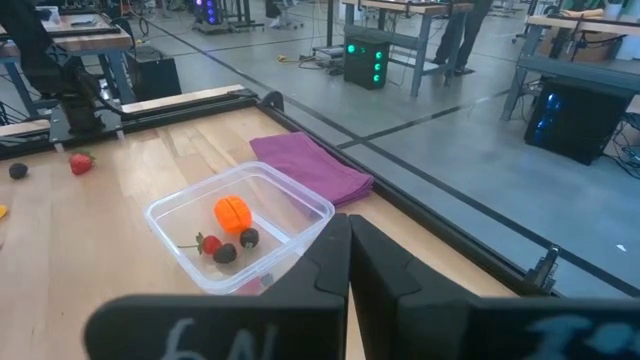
To fit around the orange ball @ <232, 212>, the fingers should spread 1.6 inches.
Straight-line distance, the green stem @ <199, 243> to the orange ball @ <232, 212>: 2.1 inches.
The distance between the lens and the green stem @ <199, 243> is 15.6 inches.
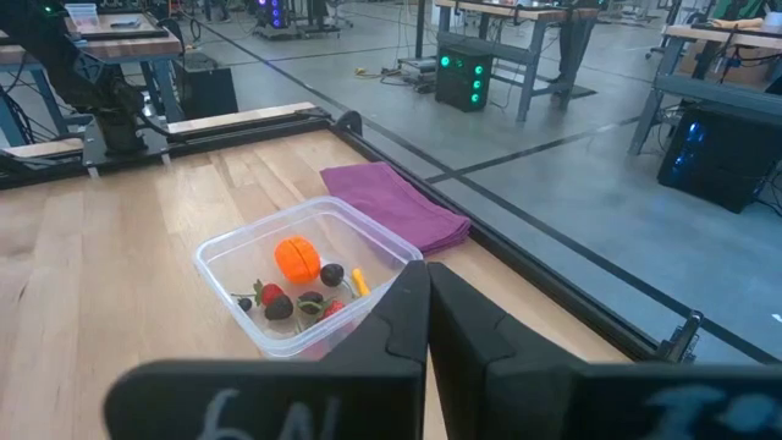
The distance between the lens and the orange ball @ <297, 258> is 16.2 inches.
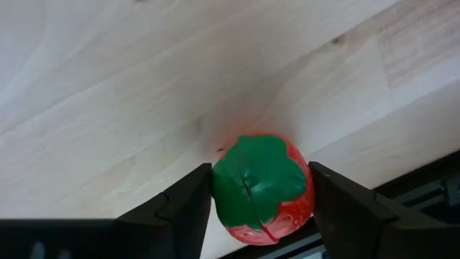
The distance between the lens and the black frame rail @ <431, 188> is 5.0 inches.
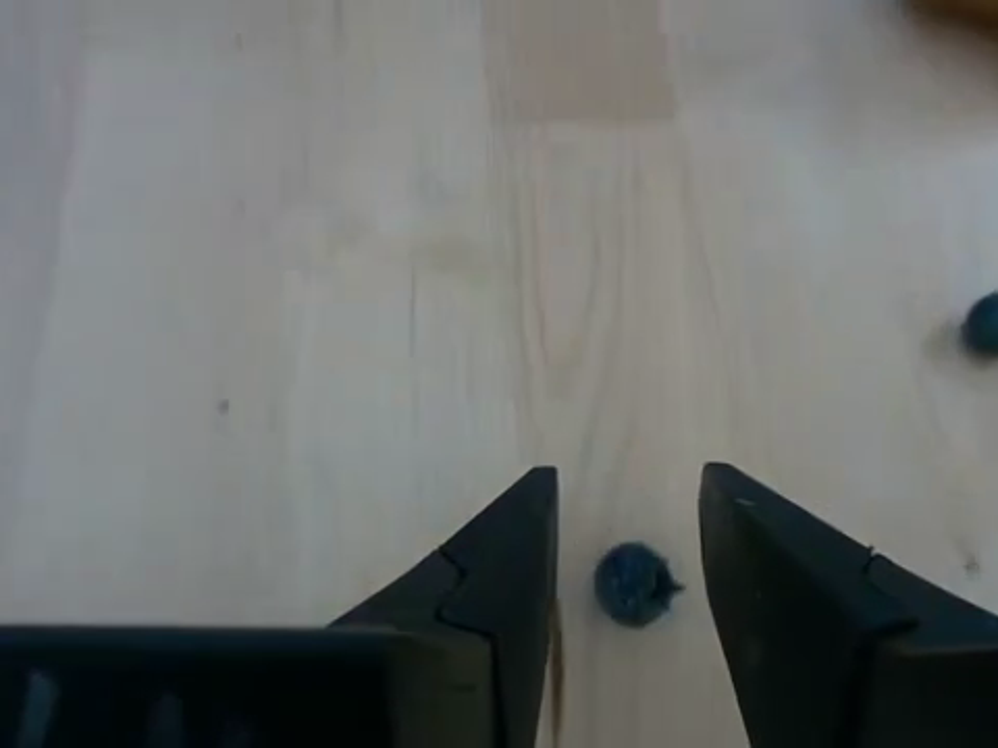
The distance between the lens and the tiny dark berry @ <633, 582> is 5.0 inches.
